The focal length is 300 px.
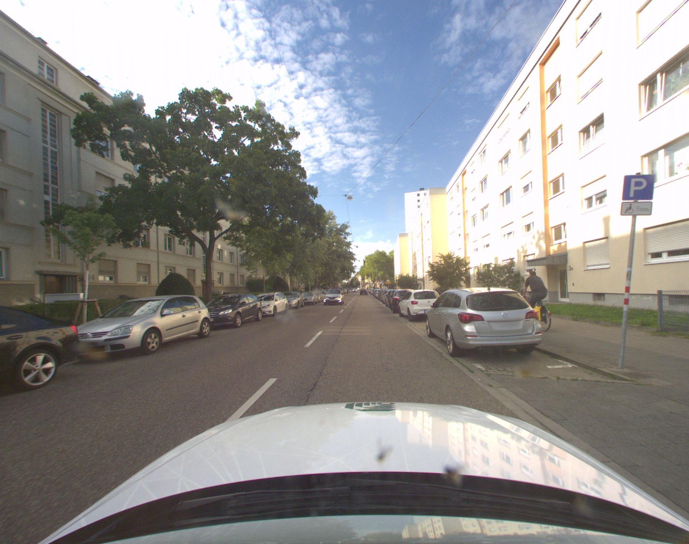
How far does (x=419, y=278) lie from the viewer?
62.0m

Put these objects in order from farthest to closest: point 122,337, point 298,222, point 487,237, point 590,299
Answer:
point 487,237, point 298,222, point 590,299, point 122,337

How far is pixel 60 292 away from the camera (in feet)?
67.0

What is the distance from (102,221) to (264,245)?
64.2 ft

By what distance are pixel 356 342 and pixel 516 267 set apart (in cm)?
1872

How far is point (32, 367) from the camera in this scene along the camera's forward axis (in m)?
5.28

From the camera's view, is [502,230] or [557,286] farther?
[502,230]

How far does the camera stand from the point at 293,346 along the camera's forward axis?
26.9 ft

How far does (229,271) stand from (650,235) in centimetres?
4272

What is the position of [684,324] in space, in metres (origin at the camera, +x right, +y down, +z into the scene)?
(8.46, 1.28, 6.93)

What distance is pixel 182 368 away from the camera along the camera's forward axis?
242 inches

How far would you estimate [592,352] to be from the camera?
226 inches

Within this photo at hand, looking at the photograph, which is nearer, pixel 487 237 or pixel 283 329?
pixel 283 329

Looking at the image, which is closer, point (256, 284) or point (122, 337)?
point (122, 337)

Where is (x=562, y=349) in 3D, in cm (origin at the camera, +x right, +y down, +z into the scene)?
(475, 167, 624)

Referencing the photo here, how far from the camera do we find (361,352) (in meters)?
7.30

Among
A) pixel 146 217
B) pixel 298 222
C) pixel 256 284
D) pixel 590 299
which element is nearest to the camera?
pixel 590 299

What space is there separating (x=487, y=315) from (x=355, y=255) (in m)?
64.7

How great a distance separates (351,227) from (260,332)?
60146 mm

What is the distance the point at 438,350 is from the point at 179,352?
6361 mm

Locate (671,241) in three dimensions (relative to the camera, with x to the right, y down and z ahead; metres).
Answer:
(11.60, -1.07, 10.05)

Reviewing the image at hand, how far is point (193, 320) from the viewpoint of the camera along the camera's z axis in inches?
383

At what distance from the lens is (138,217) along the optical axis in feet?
57.9
